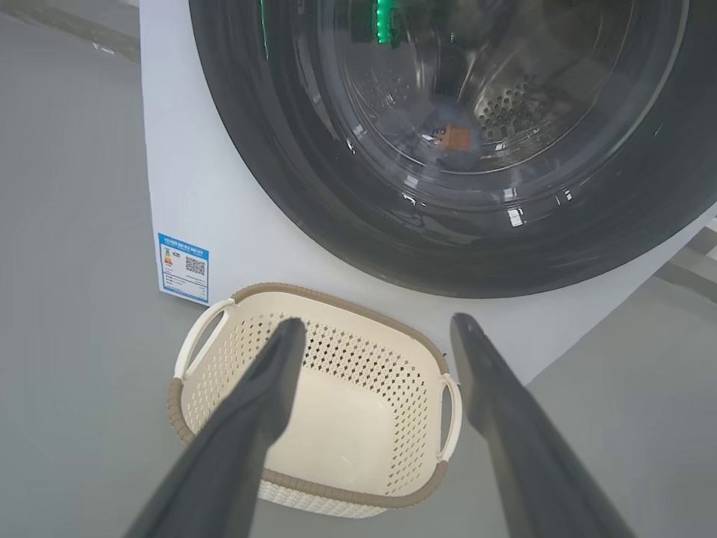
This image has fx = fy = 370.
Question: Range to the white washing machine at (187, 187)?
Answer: 0.41 m

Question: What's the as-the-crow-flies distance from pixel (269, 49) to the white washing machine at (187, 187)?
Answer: 0.19 m

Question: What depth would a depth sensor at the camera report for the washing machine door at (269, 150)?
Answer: 0.33 m

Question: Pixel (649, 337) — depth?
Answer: 0.87 m

